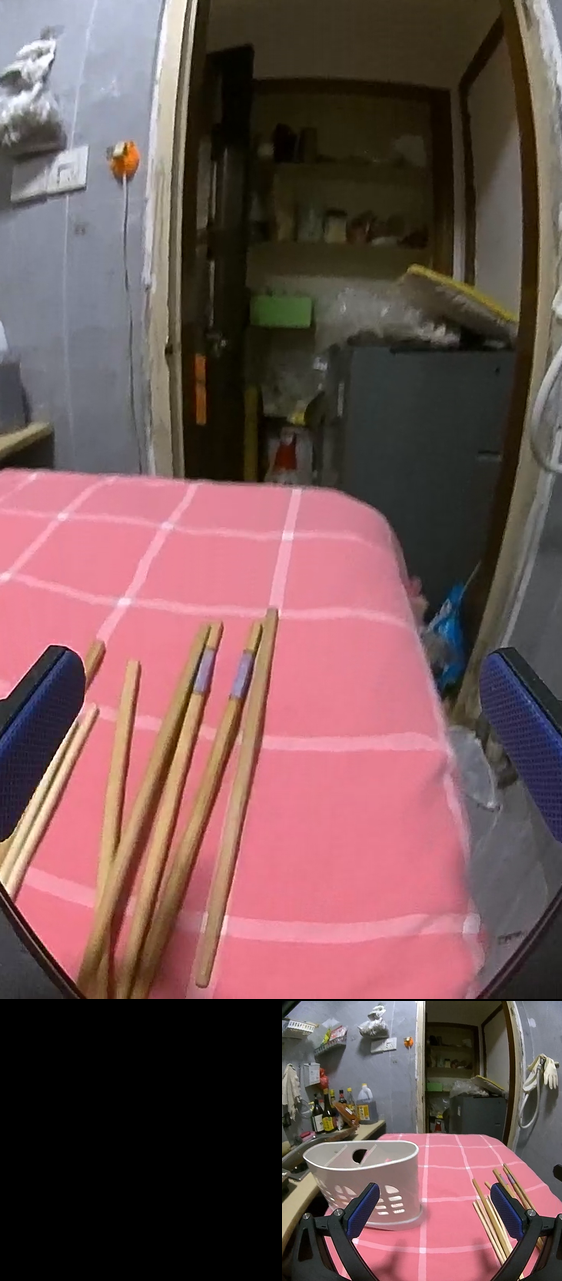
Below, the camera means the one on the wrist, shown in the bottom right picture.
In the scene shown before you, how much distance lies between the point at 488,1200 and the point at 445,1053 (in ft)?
7.103

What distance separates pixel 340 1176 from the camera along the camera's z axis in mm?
129

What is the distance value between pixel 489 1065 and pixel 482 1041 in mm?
498

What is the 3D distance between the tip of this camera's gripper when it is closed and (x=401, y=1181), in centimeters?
3.9

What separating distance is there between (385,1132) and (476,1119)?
0.825 metres

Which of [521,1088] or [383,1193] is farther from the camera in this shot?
[521,1088]

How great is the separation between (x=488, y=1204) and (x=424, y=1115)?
746mm

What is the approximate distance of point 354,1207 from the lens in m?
0.073

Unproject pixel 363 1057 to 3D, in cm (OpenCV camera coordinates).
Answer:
(-40.4, -55.2, 69.3)

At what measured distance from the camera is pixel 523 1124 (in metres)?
0.782

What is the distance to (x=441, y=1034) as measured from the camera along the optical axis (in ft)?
5.296

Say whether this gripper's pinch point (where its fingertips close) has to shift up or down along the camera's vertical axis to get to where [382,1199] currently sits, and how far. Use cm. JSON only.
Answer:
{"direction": "down", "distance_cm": 3.2}

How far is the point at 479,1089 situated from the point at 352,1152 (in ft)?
4.295

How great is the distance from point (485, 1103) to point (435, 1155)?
1.008 metres

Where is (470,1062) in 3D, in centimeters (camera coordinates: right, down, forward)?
(74.4, -127.5, 176.2)

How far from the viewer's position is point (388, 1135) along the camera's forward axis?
1.753 feet

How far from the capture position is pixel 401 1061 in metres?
0.707

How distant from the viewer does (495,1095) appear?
1175mm

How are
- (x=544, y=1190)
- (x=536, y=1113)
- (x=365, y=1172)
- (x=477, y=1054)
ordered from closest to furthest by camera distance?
1. (x=365, y=1172)
2. (x=544, y=1190)
3. (x=536, y=1113)
4. (x=477, y=1054)

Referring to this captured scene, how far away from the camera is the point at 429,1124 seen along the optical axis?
2.014m

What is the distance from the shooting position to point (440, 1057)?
1.777 metres

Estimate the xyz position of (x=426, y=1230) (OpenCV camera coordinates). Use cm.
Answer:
(0.3, 14.0, 17.5)

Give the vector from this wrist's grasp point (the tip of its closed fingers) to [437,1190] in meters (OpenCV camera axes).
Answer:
(0.019, 0.060, 0.125)

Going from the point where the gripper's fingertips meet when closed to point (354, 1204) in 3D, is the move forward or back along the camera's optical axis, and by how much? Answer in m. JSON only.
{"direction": "back", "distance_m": 0.052}

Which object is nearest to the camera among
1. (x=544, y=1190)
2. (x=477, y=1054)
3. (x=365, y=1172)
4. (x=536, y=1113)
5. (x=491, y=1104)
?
(x=365, y=1172)

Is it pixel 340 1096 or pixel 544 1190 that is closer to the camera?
pixel 544 1190
